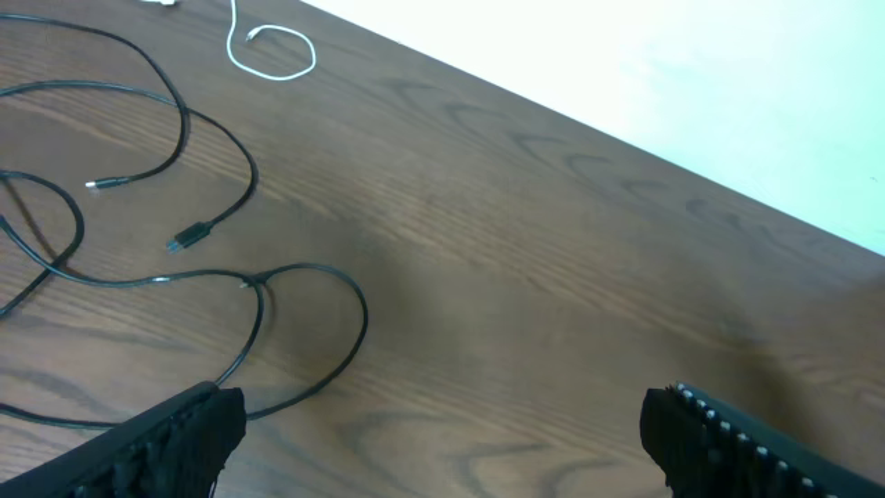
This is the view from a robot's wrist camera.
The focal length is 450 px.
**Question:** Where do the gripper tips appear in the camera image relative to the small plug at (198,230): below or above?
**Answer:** Below

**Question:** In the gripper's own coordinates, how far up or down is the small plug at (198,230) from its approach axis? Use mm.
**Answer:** Down: 108 mm

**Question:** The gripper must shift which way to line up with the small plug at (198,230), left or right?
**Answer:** Left

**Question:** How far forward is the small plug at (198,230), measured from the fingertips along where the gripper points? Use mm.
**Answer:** 340 mm

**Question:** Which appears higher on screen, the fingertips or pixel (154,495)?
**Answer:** The fingertips

